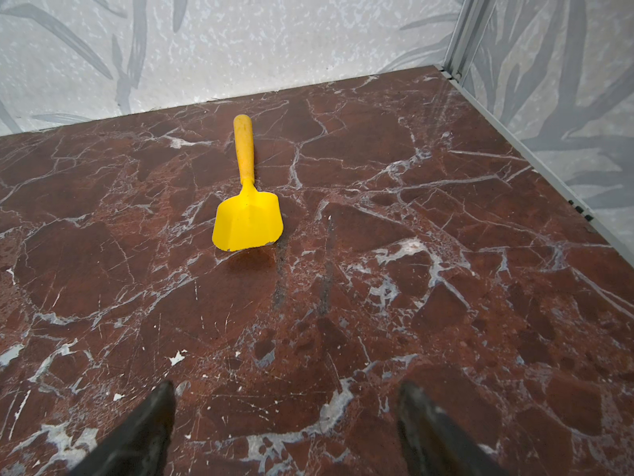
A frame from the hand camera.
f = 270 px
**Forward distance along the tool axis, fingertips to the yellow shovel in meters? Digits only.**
0.209

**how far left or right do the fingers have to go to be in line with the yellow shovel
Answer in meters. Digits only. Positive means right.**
-0.033

